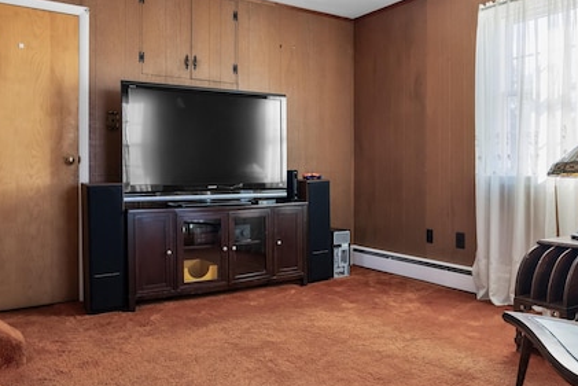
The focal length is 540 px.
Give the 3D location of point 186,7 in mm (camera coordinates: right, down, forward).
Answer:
(-826, -1499, 4336)

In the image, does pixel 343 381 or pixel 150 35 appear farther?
pixel 150 35

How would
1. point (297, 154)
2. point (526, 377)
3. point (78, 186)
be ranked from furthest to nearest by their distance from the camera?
point (297, 154)
point (78, 186)
point (526, 377)

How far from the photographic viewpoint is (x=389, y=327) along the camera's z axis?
3.16 meters

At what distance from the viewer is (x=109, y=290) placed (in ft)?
12.0

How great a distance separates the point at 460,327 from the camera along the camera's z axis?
312 centimetres

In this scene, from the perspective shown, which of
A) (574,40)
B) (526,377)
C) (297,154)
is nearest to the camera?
(526,377)

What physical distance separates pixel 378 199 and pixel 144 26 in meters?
2.51

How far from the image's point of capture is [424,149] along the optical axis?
445 centimetres

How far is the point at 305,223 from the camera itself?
442cm

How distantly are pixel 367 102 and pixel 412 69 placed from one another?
67cm

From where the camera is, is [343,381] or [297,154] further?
[297,154]

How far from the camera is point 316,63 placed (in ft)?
16.5

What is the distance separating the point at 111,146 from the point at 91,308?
118cm

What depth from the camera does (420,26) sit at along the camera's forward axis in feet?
14.6

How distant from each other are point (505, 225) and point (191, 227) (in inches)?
88.2

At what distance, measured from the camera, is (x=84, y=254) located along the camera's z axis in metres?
3.78

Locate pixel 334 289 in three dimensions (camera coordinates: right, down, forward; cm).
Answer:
(36, 75, 422)

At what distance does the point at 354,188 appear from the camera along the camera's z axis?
17.4 feet

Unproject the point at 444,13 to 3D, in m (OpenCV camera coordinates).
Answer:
(1.26, -1.46, 4.21)

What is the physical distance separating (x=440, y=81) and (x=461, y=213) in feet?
3.56

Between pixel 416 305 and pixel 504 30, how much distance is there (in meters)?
2.02
